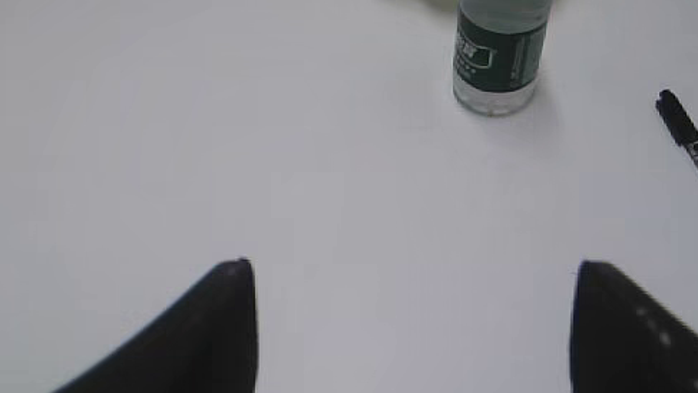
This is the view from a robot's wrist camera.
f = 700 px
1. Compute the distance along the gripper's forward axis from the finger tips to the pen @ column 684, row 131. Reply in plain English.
The along-axis distance from the fingertips to the pen @ column 684, row 131 works out to 33.5 centimeters.
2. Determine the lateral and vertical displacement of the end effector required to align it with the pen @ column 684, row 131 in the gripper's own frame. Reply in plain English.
The alignment correction needed for the pen @ column 684, row 131 in gripper coordinates is 18.5 centimeters right and 9.5 centimeters down.
